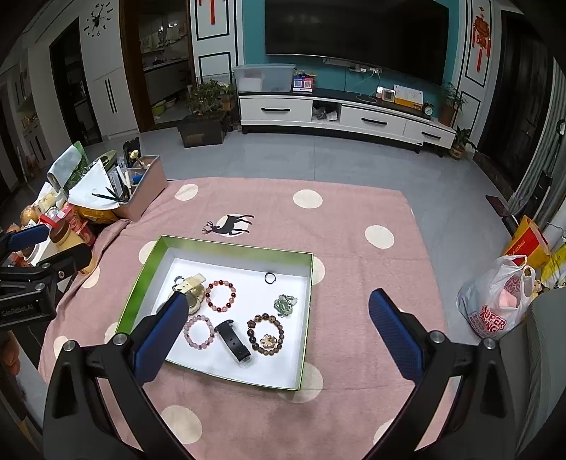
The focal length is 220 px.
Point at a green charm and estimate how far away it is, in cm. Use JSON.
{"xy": [285, 304], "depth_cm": 35.1}
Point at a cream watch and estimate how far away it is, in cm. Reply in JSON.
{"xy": [188, 283], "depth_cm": 31.4}
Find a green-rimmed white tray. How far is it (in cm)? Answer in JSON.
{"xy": [148, 268], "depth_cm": 32.3}
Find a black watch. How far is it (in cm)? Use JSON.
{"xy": [235, 341], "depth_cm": 25.9}
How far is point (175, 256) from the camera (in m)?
0.405
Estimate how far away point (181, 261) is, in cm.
40.4
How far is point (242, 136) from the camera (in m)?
1.783
